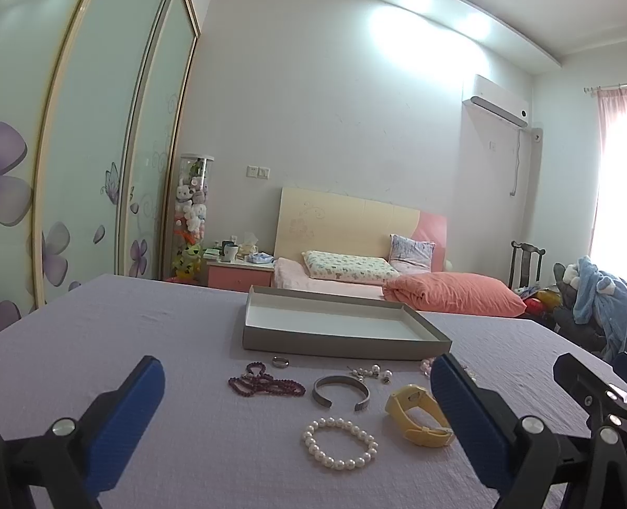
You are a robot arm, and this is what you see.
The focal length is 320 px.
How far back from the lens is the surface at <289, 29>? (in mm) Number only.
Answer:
2248
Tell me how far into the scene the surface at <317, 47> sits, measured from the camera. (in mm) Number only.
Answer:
2325
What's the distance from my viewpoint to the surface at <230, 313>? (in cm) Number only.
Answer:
54.4
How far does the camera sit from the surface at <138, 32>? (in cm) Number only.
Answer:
112.7
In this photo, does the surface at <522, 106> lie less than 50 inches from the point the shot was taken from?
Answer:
no
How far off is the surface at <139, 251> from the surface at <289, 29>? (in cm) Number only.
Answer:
215.1
